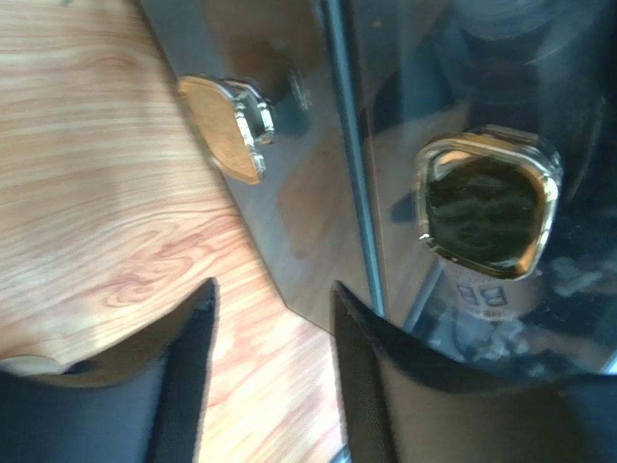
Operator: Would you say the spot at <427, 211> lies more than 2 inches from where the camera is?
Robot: Yes.
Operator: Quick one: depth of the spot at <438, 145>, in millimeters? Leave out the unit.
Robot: 84
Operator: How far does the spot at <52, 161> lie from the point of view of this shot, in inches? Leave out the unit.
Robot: 5.2
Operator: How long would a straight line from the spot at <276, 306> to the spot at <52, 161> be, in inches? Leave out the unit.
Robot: 7.1
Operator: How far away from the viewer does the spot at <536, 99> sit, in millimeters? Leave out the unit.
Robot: 80
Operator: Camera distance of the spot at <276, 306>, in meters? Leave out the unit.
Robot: 0.283
